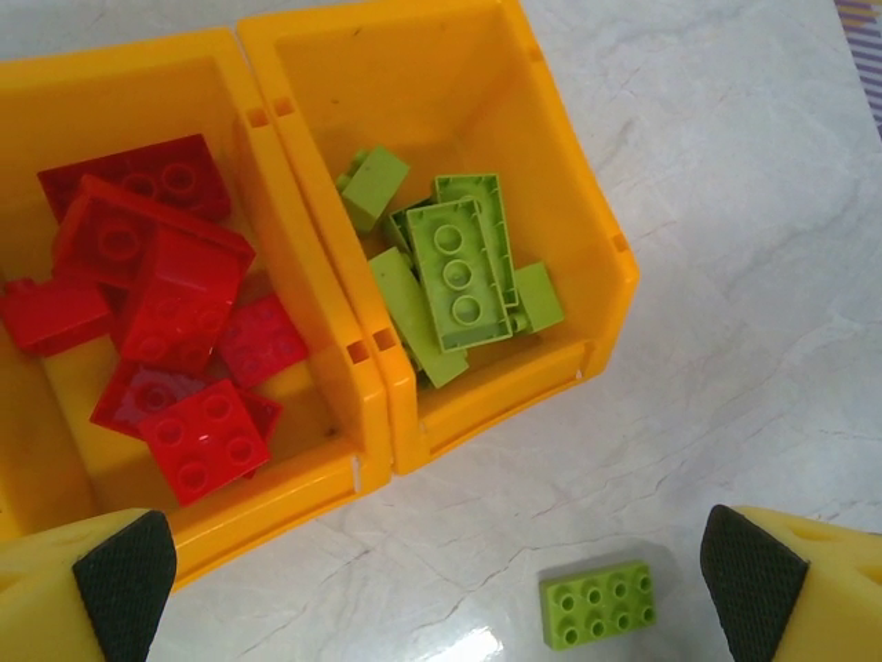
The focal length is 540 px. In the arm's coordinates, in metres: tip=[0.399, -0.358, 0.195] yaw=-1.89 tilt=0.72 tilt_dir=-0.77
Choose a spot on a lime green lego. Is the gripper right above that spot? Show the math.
Lime green lego: at (593, 606)
Where the gripper would land: (320, 481)
Gap right in the picture ≈ 0.147 m
Gap up in the picture ≈ -0.072 m
Picture right, in the arm's axes = (cos(yaw), sin(yaw)) = (cos(-1.89), sin(-1.89)) = (-0.314, -0.949)
Picture up, in the arm's axes = (-sin(yaw), cos(yaw)) = (0.949, -0.314)
Move = gap right * picture right + gap up * picture up = 0.147 * (-0.314, -0.949) + (-0.072) * (0.949, -0.314) = (-0.114, -0.117) m
Goal = tip + move = (0.399, -0.358) + (-0.114, -0.117) = (0.285, -0.475) m
Distance to move = sqrt((-0.114)^2 + (-0.117)^2) = 0.163 m
Lined up (within 0.02 m)? 0.163 >= 0.02, so no
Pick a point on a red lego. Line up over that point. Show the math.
Red lego: at (53, 316)
Where the gripper would land: (320, 481)
Gap right in the picture ≈ -0.097 m
Gap up in the picture ≈ 0.062 m
Picture right, in the arm's axes = (cos(yaw), sin(yaw)) = (cos(-1.89), sin(-1.89)) = (-0.314, -0.949)
Picture up, in the arm's axes = (-sin(yaw), cos(yaw)) = (0.949, -0.314)
Move = gap right * picture right + gap up * picture up = -0.097 * (-0.314, -0.949) + 0.062 * (0.949, -0.314) = (0.089, 0.073) m
Goal = tip + move = (0.399, -0.358) + (0.089, 0.073) = (0.488, -0.285) m
Distance to move = sqrt(0.089^2 + 0.073^2) = 0.115 m
Lined up before moving (within 0.02 m)? 0.115 >= 0.02, so no
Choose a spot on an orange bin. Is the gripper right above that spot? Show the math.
Orange bin: at (443, 82)
Where the gripper would land: (320, 481)
Gap right in the picture ≈ 0.056 m
Gap up in the picture ≈ 0.190 m
Picture right, in the arm's axes = (cos(yaw), sin(yaw)) = (cos(-1.89), sin(-1.89)) = (-0.314, -0.949)
Picture up, in the arm's axes = (-sin(yaw), cos(yaw)) = (0.949, -0.314)
Move = gap right * picture right + gap up * picture up = 0.056 * (-0.314, -0.949) + 0.190 * (0.949, -0.314) = (0.163, -0.113) m
Goal = tip + move = (0.399, -0.358) + (0.163, -0.113) = (0.562, -0.471) m
Distance to move = sqrt(0.163^2 + (-0.113)^2) = 0.198 m
Lined up (within 0.02 m)? 0.198 >= 0.02, so no
